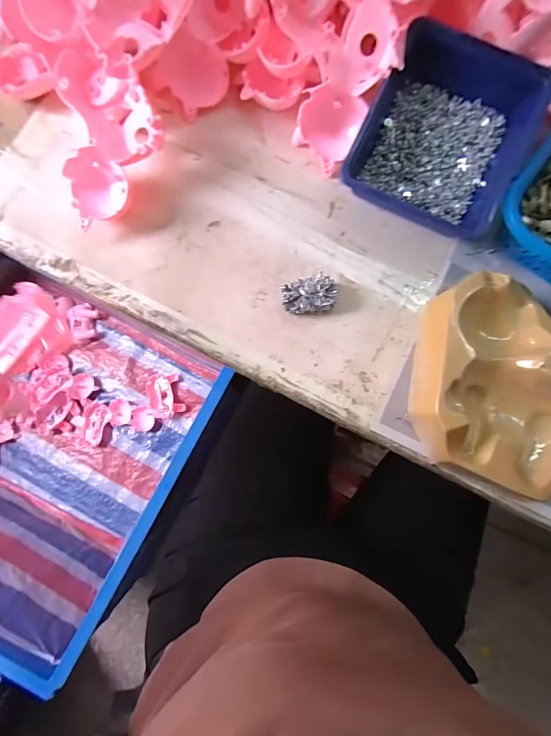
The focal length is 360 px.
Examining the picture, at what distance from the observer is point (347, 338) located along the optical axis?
1.180ft

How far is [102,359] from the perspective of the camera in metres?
1.037

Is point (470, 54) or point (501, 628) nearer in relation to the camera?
point (470, 54)

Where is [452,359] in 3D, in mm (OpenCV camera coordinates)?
(151, -7, 305)

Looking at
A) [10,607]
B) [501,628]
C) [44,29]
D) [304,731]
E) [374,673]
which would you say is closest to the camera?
[304,731]

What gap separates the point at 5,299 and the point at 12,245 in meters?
0.083

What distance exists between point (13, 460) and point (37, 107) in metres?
0.954

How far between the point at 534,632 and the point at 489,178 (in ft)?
3.791

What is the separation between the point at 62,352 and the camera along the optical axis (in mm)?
1009

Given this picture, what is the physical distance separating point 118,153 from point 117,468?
868 millimetres

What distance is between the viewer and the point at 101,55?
0.318 metres

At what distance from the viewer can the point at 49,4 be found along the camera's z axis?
1.033ft

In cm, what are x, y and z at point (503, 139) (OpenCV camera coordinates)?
(22.3, -22.4, 35.0)

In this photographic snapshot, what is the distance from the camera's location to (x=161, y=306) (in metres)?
0.360

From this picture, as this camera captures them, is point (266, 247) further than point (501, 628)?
No

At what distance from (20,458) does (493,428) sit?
45.85 inches

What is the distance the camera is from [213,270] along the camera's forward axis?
36.7cm

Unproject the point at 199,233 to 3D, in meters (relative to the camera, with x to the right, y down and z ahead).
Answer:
(-0.080, -0.140, 0.373)

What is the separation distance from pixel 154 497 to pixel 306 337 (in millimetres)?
422

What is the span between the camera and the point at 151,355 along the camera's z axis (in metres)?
1.052

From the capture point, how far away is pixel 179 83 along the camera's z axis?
1.220 feet

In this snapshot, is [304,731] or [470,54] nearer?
[304,731]

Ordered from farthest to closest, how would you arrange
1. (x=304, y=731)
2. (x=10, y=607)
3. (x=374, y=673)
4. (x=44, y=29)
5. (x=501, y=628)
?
1. (x=501, y=628)
2. (x=10, y=607)
3. (x=44, y=29)
4. (x=374, y=673)
5. (x=304, y=731)
